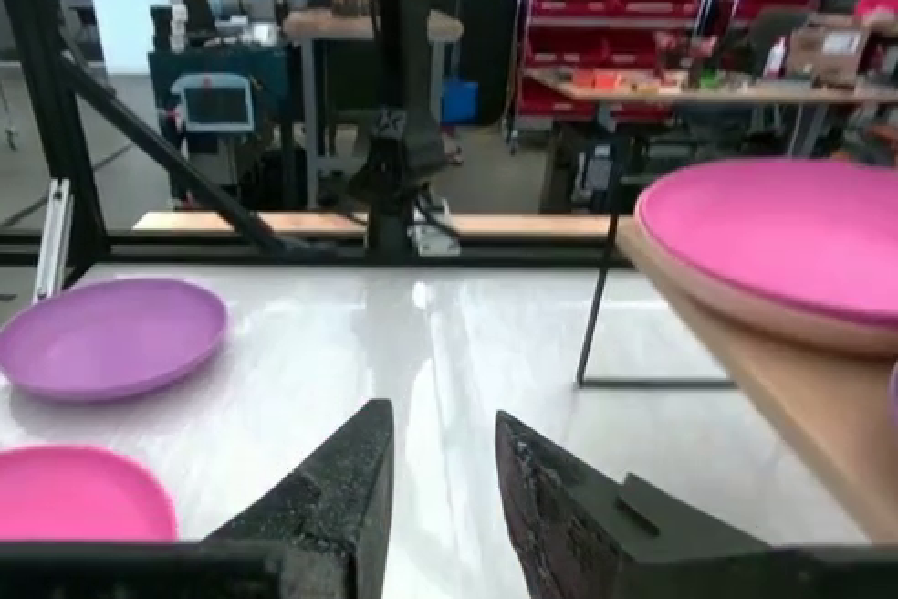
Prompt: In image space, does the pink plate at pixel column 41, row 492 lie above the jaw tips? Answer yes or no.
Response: No.

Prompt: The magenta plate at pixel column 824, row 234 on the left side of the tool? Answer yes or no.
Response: no

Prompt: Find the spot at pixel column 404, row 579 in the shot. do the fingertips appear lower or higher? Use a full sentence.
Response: In the shot, the fingertips appear higher than the spot at pixel column 404, row 579.

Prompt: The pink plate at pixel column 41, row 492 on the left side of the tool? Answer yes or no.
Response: yes

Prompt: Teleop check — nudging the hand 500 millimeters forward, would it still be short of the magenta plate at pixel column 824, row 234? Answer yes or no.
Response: no

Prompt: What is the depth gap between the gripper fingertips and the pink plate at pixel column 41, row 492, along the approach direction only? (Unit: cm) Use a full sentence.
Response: Looking down the gripper's axis, the fingertips are behind the pink plate at pixel column 41, row 492 by 21.0 centimeters.

